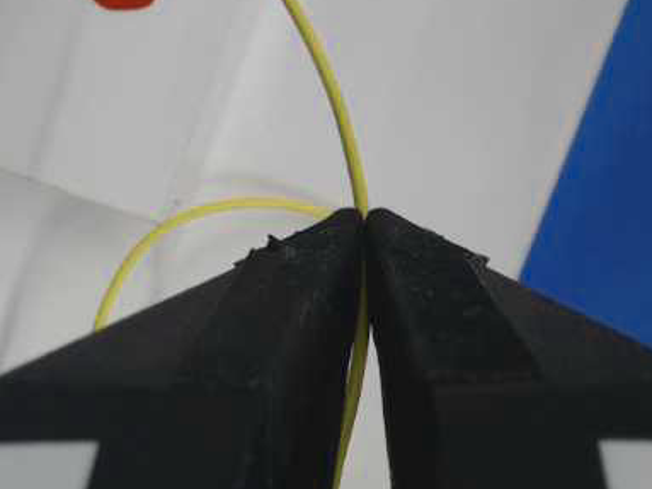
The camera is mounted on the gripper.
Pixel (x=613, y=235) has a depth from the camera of 0.29 m.
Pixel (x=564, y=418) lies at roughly 0.07 m from the camera.
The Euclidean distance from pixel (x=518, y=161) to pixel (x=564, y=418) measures 0.20 m.
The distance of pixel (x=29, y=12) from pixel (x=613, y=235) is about 0.16 m.
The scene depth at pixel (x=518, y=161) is 0.27 m.
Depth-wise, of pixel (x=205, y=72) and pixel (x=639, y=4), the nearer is pixel (x=205, y=72).
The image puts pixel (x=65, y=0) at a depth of 0.22 m.
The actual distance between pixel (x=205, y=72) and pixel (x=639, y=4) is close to 0.11 m.
